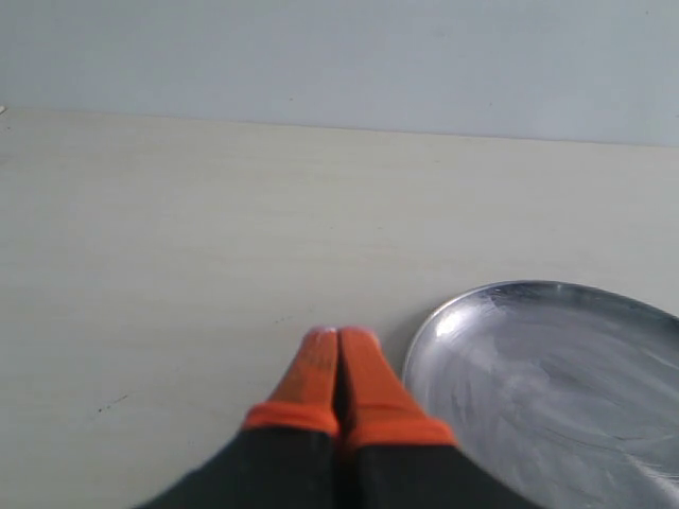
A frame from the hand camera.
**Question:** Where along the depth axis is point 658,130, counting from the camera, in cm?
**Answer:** Somewhere near 68.7 centimeters.

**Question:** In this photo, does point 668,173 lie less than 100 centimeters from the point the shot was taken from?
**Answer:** Yes

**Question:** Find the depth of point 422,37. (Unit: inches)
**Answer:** 24.0 inches from the camera.

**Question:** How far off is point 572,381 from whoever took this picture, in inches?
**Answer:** Around 13.8 inches.

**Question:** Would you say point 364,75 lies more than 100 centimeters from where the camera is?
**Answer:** No

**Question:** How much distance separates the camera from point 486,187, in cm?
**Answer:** It's about 57.1 centimeters away.

